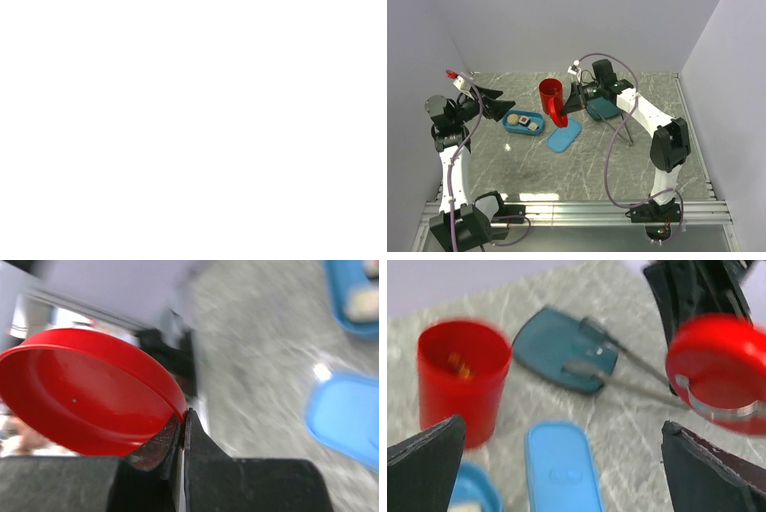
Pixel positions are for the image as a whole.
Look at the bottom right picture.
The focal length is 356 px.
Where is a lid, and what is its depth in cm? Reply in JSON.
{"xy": [563, 482], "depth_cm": 49.8}
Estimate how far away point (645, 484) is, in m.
0.544
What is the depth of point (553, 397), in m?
0.604
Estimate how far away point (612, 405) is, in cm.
63.3
